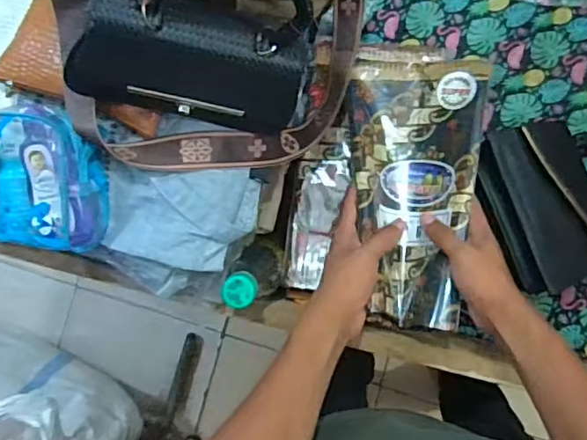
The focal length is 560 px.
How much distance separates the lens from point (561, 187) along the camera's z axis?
0.65 meters

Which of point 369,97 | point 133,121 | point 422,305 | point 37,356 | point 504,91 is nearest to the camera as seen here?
point 133,121

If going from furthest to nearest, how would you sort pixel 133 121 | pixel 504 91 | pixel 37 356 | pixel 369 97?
1. pixel 37 356
2. pixel 504 91
3. pixel 369 97
4. pixel 133 121

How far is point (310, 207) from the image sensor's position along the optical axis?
2.154 feet

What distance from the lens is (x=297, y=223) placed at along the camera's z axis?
2.168ft

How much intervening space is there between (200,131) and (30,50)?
193 millimetres

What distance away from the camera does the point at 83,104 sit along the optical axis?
0.49 m

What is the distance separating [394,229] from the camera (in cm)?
55.9

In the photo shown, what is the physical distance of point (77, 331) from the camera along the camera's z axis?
4.766 feet

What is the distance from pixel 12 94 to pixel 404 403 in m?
1.14

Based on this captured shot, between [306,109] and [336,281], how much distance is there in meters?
0.25

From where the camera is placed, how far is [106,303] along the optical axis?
1.45m

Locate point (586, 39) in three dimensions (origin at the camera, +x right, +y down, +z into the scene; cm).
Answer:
(39.2, -24.3, 72.3)

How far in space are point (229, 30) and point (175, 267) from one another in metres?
0.23

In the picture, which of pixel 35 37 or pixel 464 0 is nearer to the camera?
pixel 35 37

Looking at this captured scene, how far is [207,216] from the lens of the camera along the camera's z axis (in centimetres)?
52.0

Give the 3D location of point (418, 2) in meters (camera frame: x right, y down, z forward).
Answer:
(0.173, -0.303, 0.748)

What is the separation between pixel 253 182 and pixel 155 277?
132mm

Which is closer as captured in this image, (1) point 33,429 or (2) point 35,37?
(2) point 35,37

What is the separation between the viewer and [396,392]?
1.36m

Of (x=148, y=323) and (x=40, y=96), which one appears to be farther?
(x=148, y=323)

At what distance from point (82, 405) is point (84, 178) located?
755mm

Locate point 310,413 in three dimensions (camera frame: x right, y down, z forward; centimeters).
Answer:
(1.4, 15.7, 47.1)
